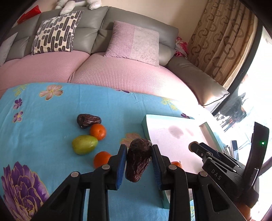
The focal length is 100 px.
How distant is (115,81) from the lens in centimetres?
40.5

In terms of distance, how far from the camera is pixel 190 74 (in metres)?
0.711

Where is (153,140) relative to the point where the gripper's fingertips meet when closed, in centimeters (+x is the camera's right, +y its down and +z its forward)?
(4.0, 1.7, 12.9)

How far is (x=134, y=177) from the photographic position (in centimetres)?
10.1

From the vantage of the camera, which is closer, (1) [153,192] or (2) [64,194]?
(2) [64,194]

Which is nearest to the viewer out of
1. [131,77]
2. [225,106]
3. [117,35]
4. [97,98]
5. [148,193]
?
[148,193]

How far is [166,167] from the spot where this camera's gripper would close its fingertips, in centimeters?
5.8

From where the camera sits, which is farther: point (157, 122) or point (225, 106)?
point (225, 106)

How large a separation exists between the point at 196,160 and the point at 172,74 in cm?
67.7

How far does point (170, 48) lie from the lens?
85.8cm

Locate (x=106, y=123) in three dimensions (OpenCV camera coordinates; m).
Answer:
(-0.076, 0.010, 0.250)

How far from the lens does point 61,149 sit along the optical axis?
0.540 feet

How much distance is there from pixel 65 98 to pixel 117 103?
0.164 m

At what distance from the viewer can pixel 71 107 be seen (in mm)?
239

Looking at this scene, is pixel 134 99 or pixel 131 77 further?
pixel 131 77

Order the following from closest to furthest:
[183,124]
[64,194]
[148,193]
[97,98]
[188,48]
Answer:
[64,194], [148,193], [97,98], [183,124], [188,48]

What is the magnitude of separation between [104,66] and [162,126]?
403 millimetres

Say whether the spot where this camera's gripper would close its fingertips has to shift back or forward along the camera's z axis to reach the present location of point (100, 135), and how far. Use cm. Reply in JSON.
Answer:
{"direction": "forward", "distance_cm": 7.4}

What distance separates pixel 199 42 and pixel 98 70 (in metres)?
1.342

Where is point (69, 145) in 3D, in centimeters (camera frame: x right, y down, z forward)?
(-14.1, 5.3, 17.8)

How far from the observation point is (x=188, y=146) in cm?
28.6

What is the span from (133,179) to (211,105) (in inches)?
29.99

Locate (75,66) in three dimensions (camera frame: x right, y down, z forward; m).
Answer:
(-0.351, -0.305, 0.457)

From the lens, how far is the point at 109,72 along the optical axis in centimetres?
42.5

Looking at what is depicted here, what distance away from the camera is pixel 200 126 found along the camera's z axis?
0.386 m

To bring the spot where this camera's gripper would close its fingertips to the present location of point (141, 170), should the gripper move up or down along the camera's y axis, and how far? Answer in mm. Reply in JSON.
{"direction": "down", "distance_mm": 21}

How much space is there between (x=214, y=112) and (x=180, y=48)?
838mm
